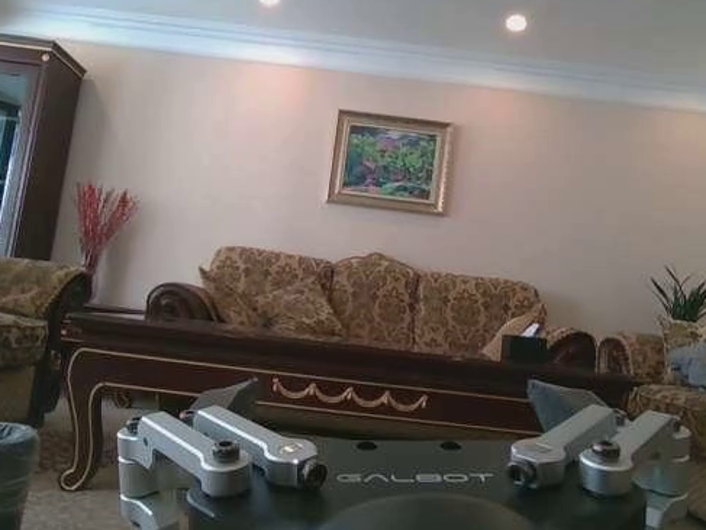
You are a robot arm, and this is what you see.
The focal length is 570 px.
closer to camera: pixel (541,103) or the table near (345,380)? the table near (345,380)
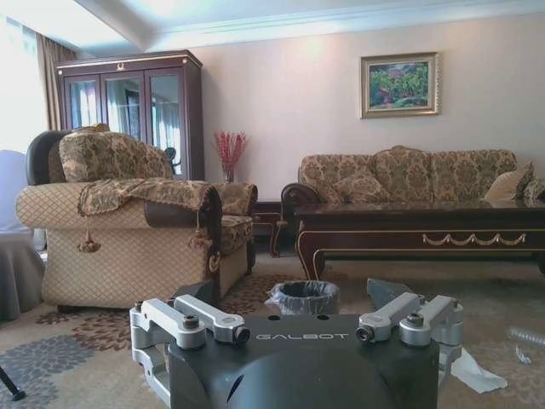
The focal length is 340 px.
closer to camera: the trash bin near (304,301) or the table near (426,234)? the trash bin
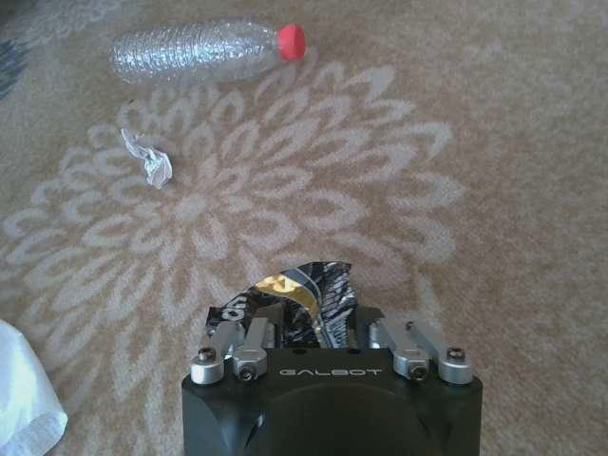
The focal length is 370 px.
closer to camera: pixel (263,242) or pixel (176,380)? pixel (176,380)
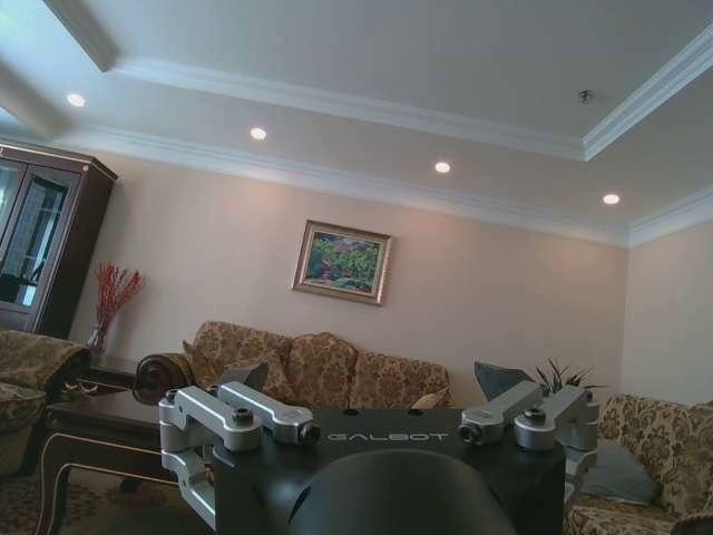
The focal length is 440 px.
closer to camera: pixel (27,301) or the bench near (94,429)? the bench near (94,429)
